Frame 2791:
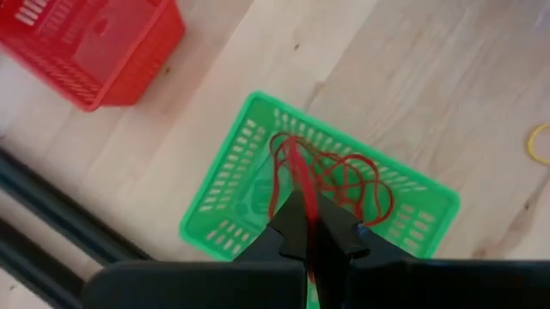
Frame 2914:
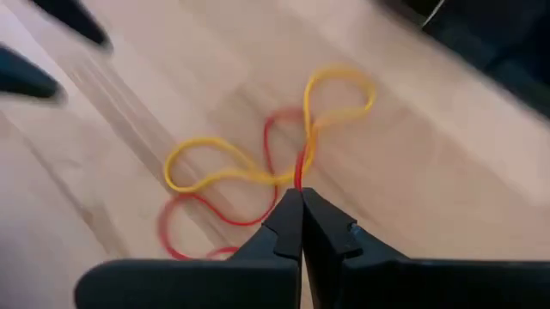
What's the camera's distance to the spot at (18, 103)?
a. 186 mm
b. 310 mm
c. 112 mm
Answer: a.
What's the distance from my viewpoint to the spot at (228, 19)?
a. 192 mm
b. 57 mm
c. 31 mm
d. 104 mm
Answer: a.
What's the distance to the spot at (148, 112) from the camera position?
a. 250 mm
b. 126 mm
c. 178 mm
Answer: c.
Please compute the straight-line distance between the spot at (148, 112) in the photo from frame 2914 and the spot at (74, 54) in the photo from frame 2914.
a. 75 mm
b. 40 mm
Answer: a.
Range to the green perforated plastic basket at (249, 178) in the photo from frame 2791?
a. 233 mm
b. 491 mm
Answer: a.
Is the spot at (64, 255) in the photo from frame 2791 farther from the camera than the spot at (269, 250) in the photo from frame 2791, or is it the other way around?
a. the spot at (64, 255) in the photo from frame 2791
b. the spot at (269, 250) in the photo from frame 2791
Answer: a.
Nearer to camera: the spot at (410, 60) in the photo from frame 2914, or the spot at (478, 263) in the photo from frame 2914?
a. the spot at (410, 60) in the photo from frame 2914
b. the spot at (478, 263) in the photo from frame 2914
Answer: b.
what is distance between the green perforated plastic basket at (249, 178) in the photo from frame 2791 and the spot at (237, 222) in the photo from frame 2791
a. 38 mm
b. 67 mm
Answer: a.
